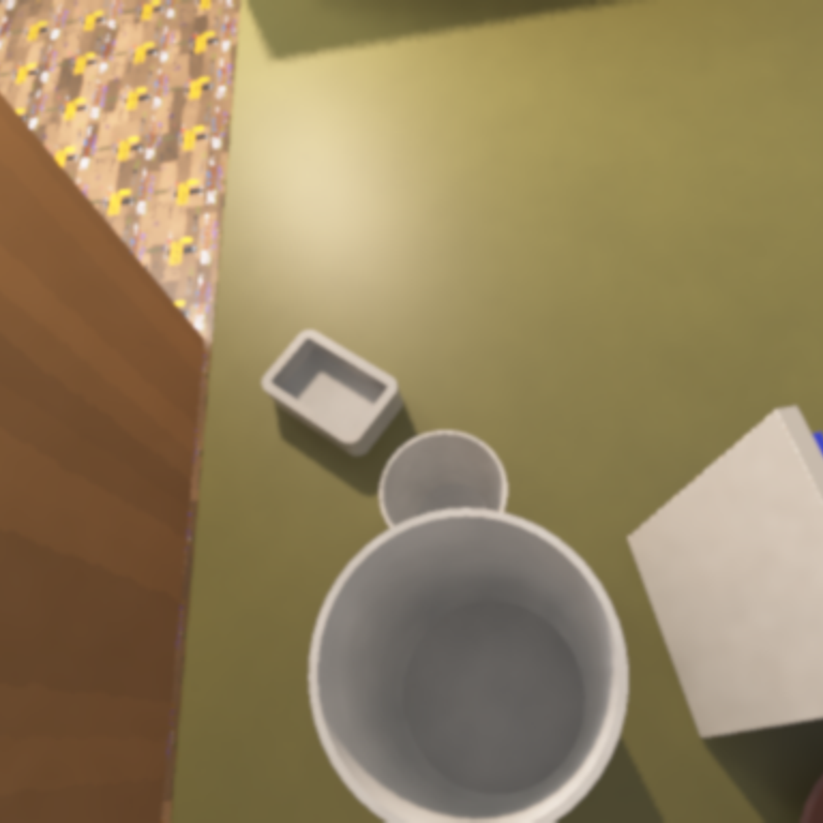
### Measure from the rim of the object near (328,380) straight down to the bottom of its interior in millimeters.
17 mm

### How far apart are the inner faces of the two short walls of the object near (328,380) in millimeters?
72 mm

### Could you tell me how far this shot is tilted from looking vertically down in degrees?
26 deg

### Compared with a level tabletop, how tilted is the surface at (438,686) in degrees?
0 deg

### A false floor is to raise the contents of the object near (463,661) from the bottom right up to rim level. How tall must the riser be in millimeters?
167 mm

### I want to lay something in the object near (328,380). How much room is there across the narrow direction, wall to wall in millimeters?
41 mm

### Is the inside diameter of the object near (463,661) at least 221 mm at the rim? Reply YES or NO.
NO

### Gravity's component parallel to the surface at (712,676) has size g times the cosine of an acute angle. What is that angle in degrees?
16 deg

